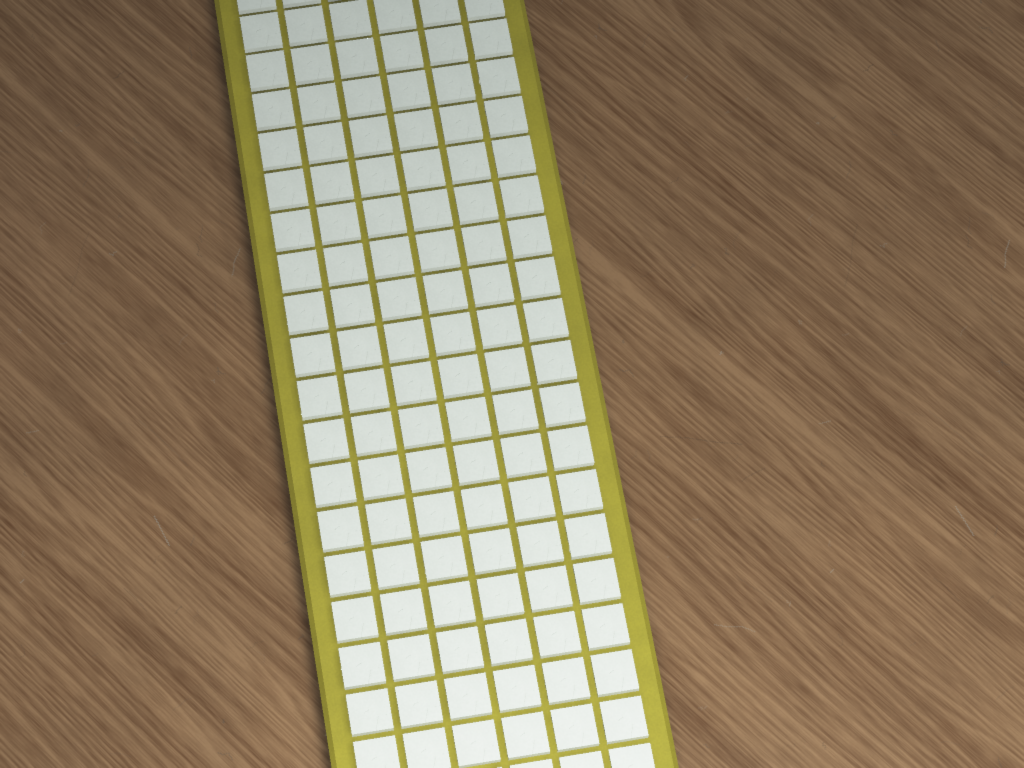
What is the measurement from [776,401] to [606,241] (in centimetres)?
9.9

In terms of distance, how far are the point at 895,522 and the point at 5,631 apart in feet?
1.161

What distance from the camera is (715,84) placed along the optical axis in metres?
1.279

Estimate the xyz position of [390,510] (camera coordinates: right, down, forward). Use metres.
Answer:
(-0.048, 0.050, 1.179)

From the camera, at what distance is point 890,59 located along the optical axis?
1.284 meters

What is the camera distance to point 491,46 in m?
1.265

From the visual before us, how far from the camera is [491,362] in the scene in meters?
1.205

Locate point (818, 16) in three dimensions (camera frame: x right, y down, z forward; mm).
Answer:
(132, -158, 1293)

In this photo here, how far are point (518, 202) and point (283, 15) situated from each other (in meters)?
0.134

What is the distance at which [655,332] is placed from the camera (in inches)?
48.45

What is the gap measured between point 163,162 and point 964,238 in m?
0.336

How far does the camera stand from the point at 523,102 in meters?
1.258

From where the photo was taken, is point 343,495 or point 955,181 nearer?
point 343,495

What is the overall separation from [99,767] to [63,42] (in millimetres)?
322

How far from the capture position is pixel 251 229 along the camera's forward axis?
1.233m

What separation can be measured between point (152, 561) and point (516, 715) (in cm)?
15.9

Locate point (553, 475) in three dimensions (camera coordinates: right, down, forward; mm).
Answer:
(16, 36, 1189)

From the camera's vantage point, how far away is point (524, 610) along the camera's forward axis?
3.824 feet

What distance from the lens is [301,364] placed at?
120.4 cm
